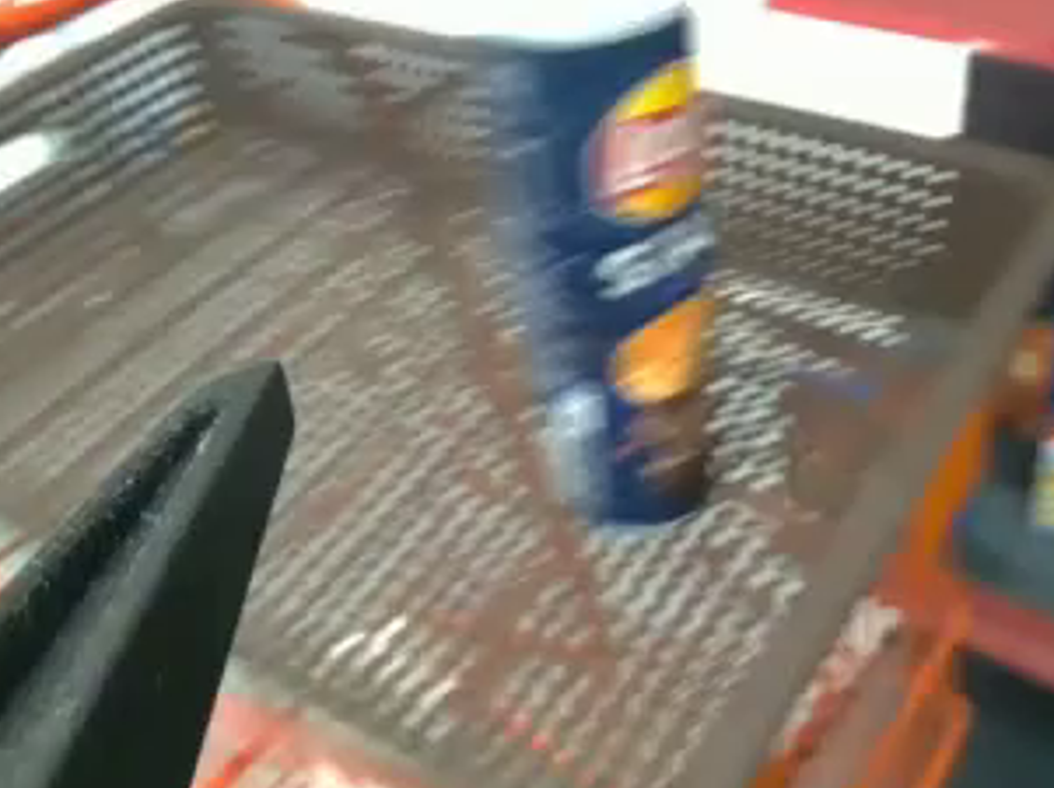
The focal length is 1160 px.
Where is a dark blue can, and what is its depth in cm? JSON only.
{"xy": [600, 124], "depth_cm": 31.5}
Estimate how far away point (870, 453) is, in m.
0.451
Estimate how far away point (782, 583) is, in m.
0.414
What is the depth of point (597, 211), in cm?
33.2
